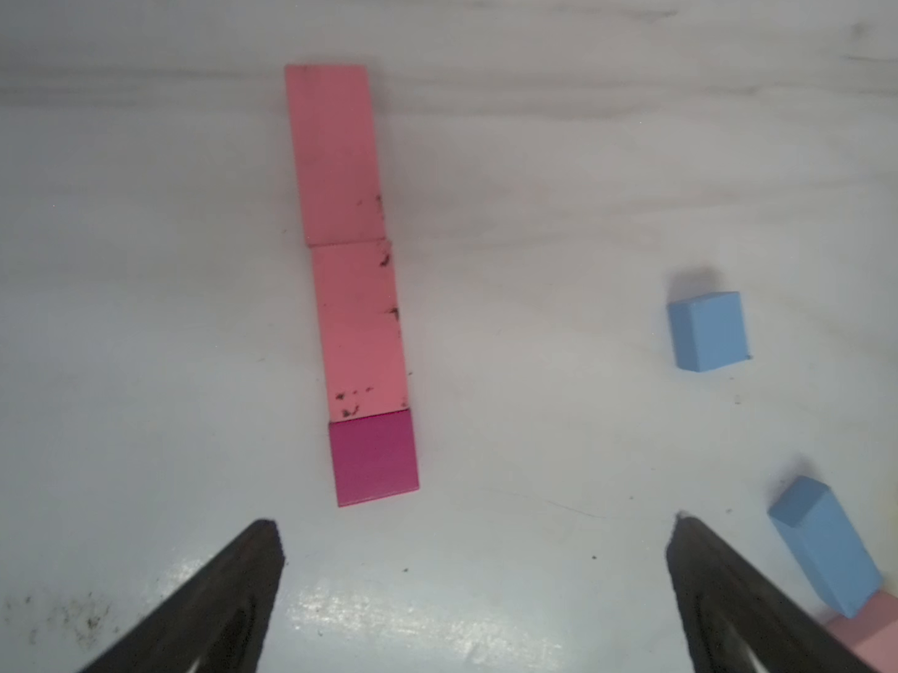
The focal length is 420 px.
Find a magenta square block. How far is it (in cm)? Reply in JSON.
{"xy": [375, 457], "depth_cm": 15.3}
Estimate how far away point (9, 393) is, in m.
0.140
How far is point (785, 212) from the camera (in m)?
0.215
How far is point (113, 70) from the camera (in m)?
0.146
